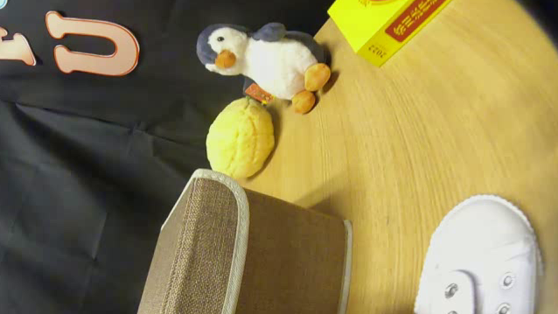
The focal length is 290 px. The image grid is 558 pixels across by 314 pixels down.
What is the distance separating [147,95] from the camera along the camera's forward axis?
92.9cm

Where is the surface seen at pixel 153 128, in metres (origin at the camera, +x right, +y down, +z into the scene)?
(-0.482, -0.144, 1.054)

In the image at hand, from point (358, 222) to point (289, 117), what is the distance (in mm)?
321

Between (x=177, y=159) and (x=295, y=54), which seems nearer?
(x=295, y=54)

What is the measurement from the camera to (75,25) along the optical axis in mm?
605

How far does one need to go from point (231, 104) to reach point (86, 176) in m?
0.729

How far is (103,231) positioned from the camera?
0.833 metres

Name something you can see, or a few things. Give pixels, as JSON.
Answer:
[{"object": "light wood-grain table", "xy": [446, 121]}]

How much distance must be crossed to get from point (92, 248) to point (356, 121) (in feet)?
3.082

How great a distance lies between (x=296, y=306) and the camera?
21.2cm

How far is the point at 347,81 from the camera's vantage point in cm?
41.5

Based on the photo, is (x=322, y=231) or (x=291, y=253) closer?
(x=291, y=253)

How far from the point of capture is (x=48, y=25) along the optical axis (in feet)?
1.908

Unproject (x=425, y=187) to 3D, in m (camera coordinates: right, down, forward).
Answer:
(0.129, 0.022, 0.224)

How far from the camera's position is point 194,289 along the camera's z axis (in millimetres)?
161

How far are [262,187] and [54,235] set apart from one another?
2.654 feet

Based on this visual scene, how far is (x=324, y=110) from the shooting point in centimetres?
45.4

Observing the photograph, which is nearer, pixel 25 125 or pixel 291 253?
pixel 291 253
